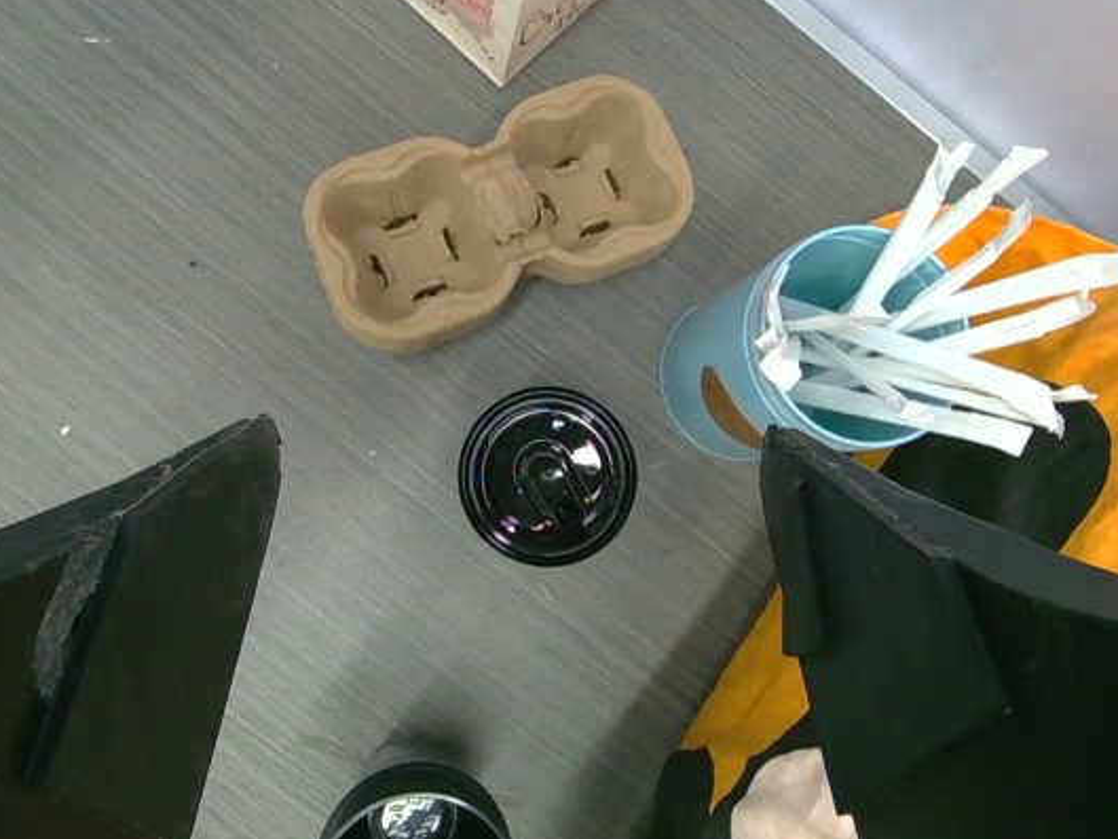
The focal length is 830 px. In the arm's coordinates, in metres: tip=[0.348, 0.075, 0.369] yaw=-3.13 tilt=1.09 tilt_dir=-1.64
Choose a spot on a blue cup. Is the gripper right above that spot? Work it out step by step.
Blue cup: at (713, 337)
Spot straight below the gripper: (432, 499)
Gap right in the image ≈ 0.142 m
Gap up in the image ≈ 0.084 m
Image right, in the arm's axes = (cos(yaw), sin(yaw)) = (cos(-3.13), sin(-3.13)) = (-1.000, -0.012)
Image up, in the arm's axes = (-sin(yaw), cos(yaw)) = (0.012, -1.000)
Move = gap right · image right + gap up · image up = 0.142 · (-1.000, -0.012) + 0.084 · (0.012, -1.000) = (-0.141, -0.086) m
New position = tip + move = (0.348, 0.075) + (-0.141, -0.086) = (0.207, -0.011) m
Length of the move = √((-0.141)² + (-0.086)²) = 0.165 m
Lined up (within 0.02 m)? 0.165 ≥ 0.02, so no
